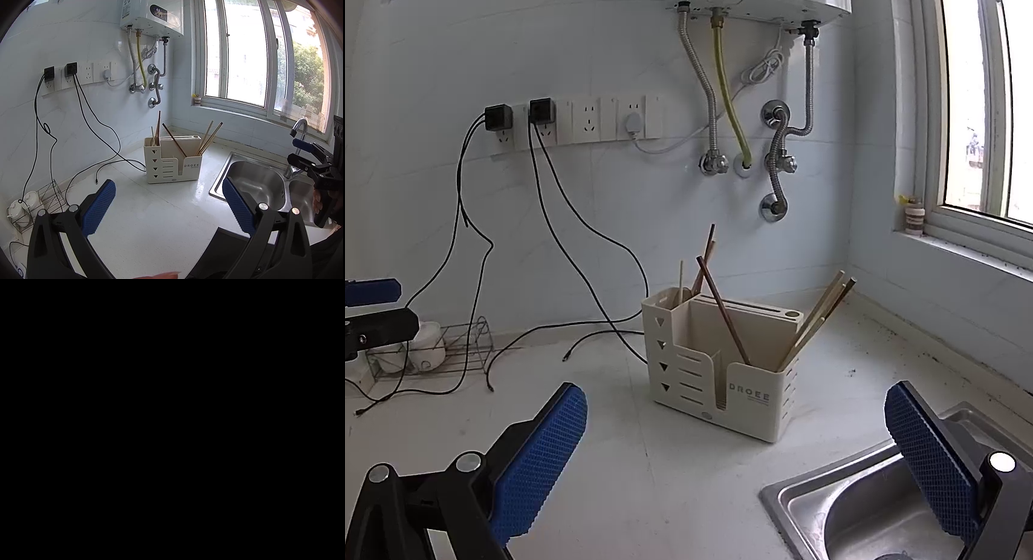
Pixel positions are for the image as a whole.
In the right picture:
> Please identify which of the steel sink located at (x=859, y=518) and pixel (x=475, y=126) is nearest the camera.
The steel sink located at (x=859, y=518)
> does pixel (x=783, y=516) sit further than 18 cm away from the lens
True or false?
True
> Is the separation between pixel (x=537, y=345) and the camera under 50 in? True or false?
True
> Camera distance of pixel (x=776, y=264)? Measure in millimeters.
849 mm
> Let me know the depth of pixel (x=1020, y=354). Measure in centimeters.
41.9 cm
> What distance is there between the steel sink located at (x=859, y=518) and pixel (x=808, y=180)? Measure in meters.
0.694 m
